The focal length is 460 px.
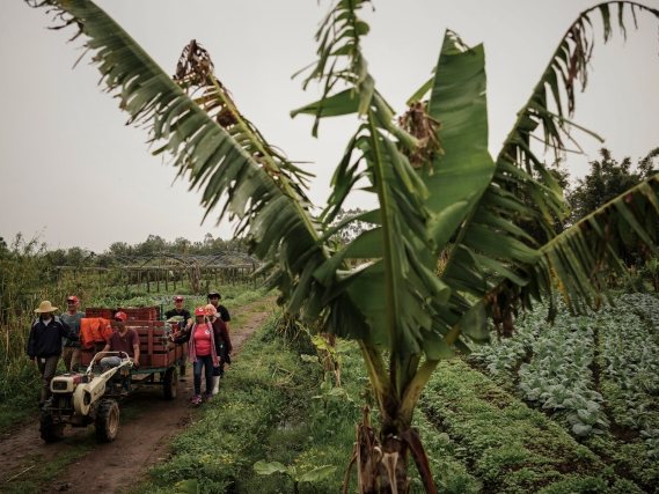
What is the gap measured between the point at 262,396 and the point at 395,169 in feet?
26.1

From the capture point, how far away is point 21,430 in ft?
26.3

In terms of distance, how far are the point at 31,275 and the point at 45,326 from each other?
19.0 ft

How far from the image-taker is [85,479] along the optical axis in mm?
6247

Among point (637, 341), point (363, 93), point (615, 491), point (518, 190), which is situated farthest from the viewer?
point (637, 341)

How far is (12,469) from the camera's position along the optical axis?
21.6 ft

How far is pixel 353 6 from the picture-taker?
2457mm

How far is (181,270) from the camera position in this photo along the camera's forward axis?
103ft

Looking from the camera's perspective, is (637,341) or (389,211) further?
(637,341)

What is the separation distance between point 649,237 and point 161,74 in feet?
11.3

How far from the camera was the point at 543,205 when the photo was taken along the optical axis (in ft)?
11.0

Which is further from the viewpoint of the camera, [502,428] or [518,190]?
[502,428]

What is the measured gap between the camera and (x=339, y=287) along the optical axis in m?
3.04

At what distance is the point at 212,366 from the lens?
9.38m

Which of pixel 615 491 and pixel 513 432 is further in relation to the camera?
pixel 513 432

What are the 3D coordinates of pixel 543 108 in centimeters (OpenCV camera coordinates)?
(160, -104, 340)

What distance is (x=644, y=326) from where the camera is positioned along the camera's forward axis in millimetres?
14972

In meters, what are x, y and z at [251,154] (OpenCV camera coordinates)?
(-0.58, -0.70, 3.44)

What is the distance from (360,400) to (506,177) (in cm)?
657

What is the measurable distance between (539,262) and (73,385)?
23.5 feet

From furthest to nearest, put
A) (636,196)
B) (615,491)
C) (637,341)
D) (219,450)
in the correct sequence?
1. (637,341)
2. (219,450)
3. (615,491)
4. (636,196)

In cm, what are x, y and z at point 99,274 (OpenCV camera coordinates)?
(-1090, 131, 2178)

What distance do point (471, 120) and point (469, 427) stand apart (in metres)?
5.91
